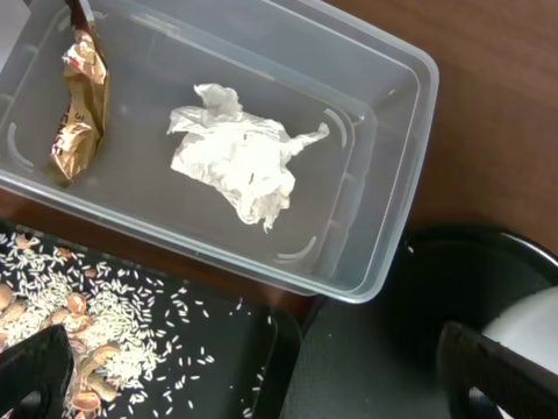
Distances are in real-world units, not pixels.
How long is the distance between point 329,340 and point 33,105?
328mm

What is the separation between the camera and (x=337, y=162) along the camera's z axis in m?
0.36

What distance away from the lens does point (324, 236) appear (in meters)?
0.35

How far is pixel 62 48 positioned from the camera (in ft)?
1.04

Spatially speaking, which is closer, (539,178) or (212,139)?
(212,139)

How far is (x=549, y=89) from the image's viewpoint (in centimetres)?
44.1

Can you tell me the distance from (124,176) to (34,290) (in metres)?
0.12

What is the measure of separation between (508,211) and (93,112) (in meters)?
0.41

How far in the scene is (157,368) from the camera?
0.999 feet

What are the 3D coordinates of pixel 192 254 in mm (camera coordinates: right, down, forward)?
(-75, 39, 321)

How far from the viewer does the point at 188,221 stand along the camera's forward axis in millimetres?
323

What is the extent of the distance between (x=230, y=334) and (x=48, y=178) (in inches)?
7.87

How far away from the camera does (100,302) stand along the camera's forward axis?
11.81 inches

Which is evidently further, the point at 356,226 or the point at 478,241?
the point at 478,241

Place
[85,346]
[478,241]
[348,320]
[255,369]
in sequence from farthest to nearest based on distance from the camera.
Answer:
[478,241], [348,320], [255,369], [85,346]

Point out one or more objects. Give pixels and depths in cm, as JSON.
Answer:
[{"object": "shiny gold-brown wrapper", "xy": [80, 111], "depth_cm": 28.4}, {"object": "crumpled white tissue", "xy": [240, 164], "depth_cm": 29.6}]

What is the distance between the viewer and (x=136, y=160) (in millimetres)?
320

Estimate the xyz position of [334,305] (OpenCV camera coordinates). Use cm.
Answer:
(5.0, 8.7, 34.7)
